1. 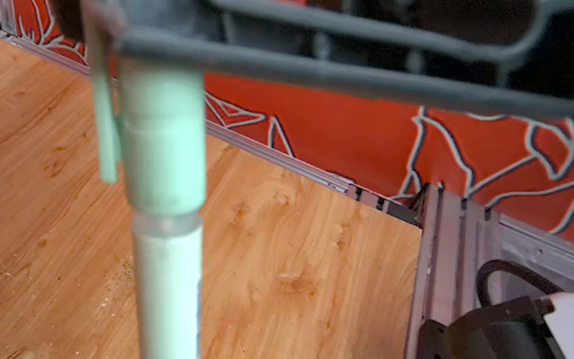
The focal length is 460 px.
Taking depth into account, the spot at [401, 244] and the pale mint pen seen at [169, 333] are 55.5 cm apart.
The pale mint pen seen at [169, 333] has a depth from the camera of 7.4 cm.
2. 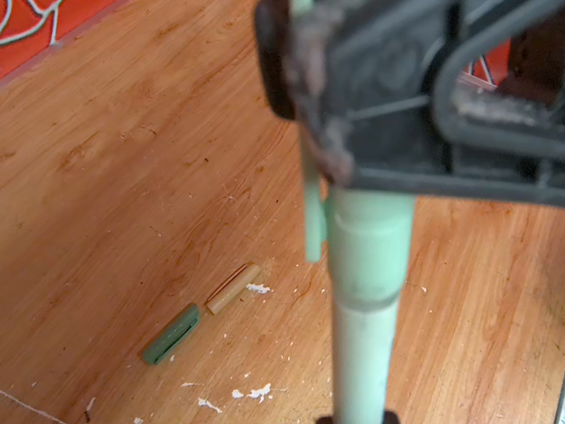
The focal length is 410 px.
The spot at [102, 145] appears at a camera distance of 51.1 cm.
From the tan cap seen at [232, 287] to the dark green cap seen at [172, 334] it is 6.3 cm.
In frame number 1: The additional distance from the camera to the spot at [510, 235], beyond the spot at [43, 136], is 13.0 cm.
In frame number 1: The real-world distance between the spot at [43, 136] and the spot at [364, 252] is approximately 42.0 cm.
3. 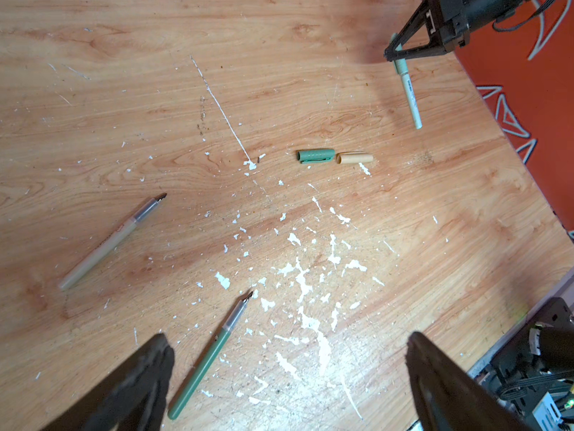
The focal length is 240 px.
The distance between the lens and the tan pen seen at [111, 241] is 24.1 cm.
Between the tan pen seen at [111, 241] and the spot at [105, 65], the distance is 21.5 cm.
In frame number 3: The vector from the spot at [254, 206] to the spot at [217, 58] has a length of 21.9 cm.
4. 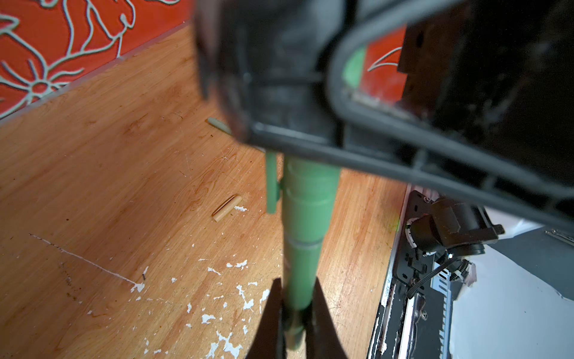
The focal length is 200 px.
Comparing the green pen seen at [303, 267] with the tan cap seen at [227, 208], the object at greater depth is the tan cap.
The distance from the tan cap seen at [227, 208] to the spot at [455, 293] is 46.0 cm.
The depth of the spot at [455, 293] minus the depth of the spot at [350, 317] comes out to 5.6 cm.
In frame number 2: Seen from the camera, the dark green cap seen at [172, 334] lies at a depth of 38.6 cm.
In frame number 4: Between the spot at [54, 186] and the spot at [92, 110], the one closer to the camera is the spot at [54, 186].
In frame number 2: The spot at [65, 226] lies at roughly 45.9 cm from the camera.
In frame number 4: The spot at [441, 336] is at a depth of 34.7 cm.
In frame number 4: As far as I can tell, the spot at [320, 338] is 6.1 cm from the camera.
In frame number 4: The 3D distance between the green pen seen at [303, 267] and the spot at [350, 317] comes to 34.5 cm.
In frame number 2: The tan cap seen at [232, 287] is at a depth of 40.6 cm.
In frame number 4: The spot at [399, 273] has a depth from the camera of 37.9 cm.
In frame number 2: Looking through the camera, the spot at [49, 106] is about 54.5 cm away.
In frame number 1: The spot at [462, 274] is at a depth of 60.5 cm.
